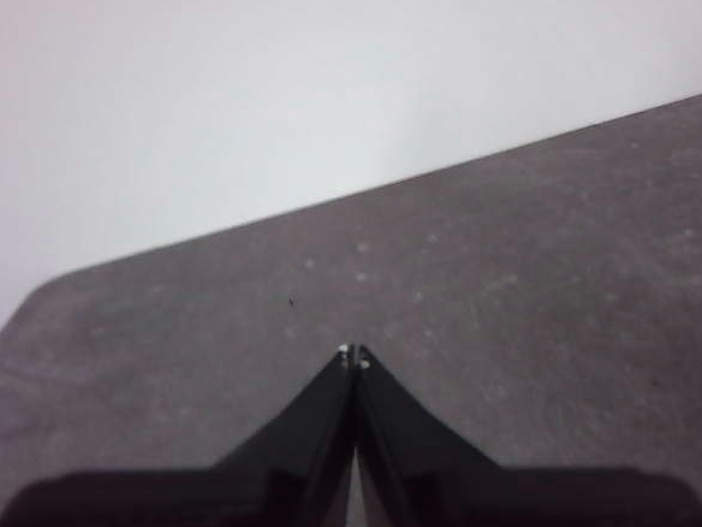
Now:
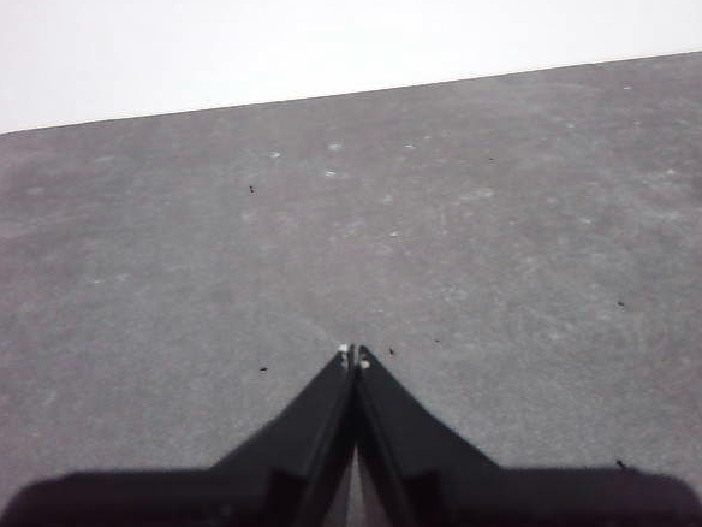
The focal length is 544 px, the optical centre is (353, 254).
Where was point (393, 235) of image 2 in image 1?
[428, 335]
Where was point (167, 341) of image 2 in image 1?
hidden
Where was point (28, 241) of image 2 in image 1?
[98, 383]
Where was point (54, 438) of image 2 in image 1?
out of view
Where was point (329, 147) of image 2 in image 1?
[358, 248]
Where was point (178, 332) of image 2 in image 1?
hidden
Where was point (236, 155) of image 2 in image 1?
[273, 269]
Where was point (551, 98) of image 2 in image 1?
[561, 167]
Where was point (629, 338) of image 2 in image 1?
[668, 421]
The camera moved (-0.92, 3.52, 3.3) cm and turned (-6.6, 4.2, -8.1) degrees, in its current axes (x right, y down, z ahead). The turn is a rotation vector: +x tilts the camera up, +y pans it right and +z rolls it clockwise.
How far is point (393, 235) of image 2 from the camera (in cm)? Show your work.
Match in image 1: (428, 335)
Lens distortion: small
With the camera's turn undone = (428, 335) rotated by (6.6, -4.2, 8.1) degrees = (380, 278)
Disparity in y = 278 - 235 = 43 px
Pixels from centre = 278 - 254 = 24 px
Depth = (focal length * move down - pixels from centre * move ahead) / disparity = (544 * 3.52 - 24 * 3.3) / 43 = (1914.88 - 79.2) / 43 = 1835.68 / 43 = 42.7 cm
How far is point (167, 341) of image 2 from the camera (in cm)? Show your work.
Match in image 1: hidden, so can't triangulate
Estimated depth: about 33.2 cm
